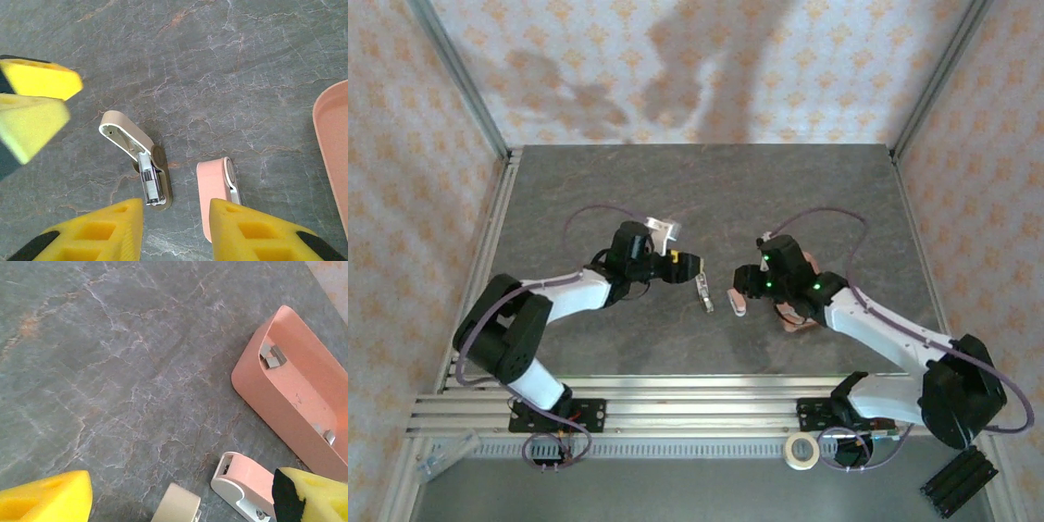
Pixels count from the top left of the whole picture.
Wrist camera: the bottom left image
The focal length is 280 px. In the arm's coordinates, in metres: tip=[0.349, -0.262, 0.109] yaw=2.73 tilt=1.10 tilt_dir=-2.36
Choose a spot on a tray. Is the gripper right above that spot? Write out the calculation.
Tray: at (265, 401)
Where the gripper would land: (89, 506)
Offset right in the picture: about 0.143 m
Offset up in the picture: about 0.095 m
Picture right, in the arm's axes = (cos(yaw), sin(yaw)) = (cos(2.73), sin(2.73)) = (-0.916, 0.400)
Picture up, in the arm's axes = (-sin(yaw), cos(yaw)) = (-0.400, -0.916)
Move = offset right * picture right + offset up * picture up = 0.143 * (-0.916, 0.400) + 0.095 * (-0.400, -0.916) = (-0.169, -0.030) m
Goal = tip + move = (0.349, -0.262) + (-0.169, -0.030) = (0.180, -0.292) m
Length of the move = sqrt((-0.169)^2 + (-0.030)^2) = 0.172 m
Lined up (within 0.02 m)? 0.172 >= 0.02, so no
